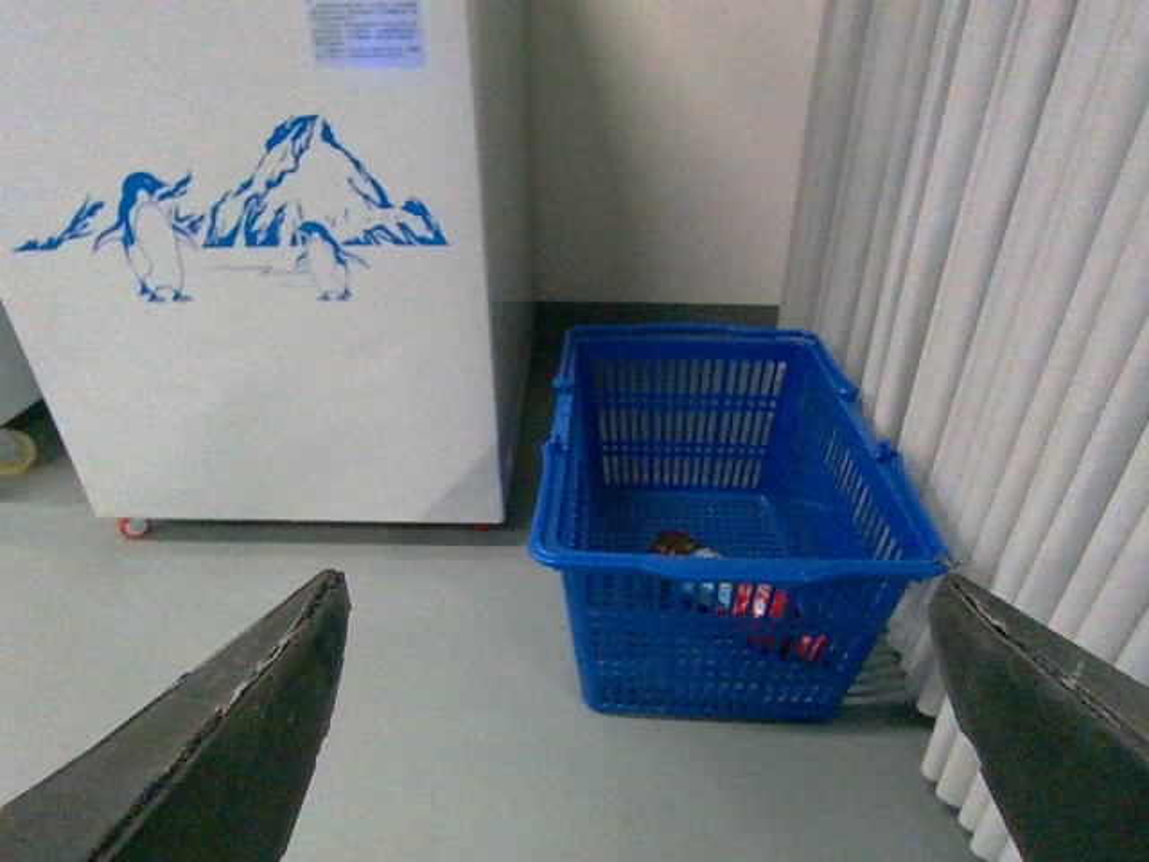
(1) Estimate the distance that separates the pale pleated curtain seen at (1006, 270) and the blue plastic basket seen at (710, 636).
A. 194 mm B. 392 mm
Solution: B. 392 mm
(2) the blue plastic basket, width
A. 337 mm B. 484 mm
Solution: A. 337 mm
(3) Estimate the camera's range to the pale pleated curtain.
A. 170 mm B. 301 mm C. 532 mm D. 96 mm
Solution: C. 532 mm
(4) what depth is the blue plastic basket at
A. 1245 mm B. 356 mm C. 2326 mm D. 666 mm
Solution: D. 666 mm
